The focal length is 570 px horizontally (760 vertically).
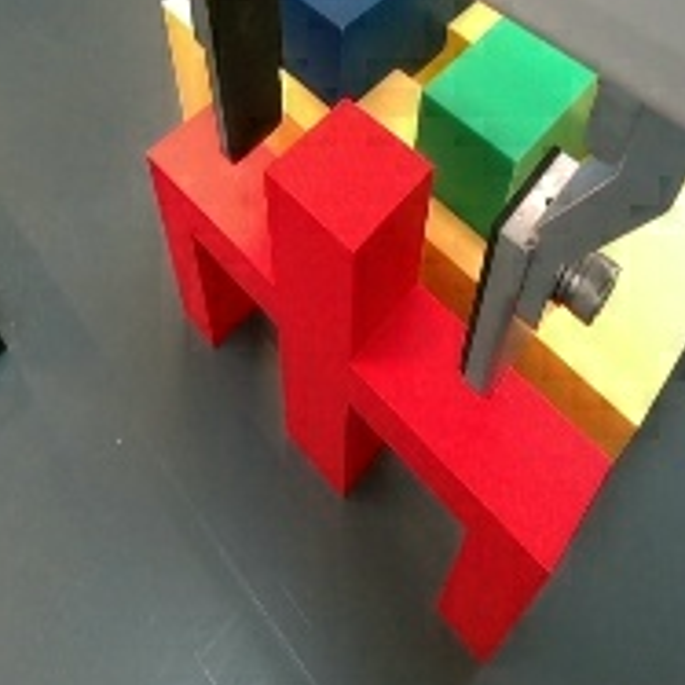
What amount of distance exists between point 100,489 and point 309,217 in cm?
12.7

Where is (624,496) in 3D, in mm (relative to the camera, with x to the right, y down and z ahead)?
(104, 43, 212)

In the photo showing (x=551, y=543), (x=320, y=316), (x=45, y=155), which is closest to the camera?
(x=551, y=543)

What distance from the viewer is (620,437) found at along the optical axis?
0.169 metres

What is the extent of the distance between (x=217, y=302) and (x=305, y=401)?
0.189ft

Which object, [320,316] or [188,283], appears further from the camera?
[188,283]

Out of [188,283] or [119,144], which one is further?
[119,144]

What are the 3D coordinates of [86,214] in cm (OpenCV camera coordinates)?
(-12.3, -4.6, 26.9)

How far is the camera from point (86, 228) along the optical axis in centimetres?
26.6

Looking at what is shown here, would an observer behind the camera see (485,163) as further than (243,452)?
No

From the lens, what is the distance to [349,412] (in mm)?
173

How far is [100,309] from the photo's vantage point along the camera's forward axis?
0.245m

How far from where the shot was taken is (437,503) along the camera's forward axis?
20.9 cm

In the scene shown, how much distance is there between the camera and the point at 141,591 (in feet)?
0.632

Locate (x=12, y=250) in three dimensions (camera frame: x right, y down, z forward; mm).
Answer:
(-152, -32, 258)

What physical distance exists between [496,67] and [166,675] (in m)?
0.184

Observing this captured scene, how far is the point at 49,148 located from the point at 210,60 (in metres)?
0.170

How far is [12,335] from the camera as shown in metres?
0.238

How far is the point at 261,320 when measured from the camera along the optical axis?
0.801 feet

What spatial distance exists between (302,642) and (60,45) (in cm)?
29.2

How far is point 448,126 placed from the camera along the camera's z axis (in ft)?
0.600

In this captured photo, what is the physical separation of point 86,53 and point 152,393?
18.6 cm

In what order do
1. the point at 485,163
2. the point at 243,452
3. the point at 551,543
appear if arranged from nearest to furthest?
the point at 551,543
the point at 485,163
the point at 243,452
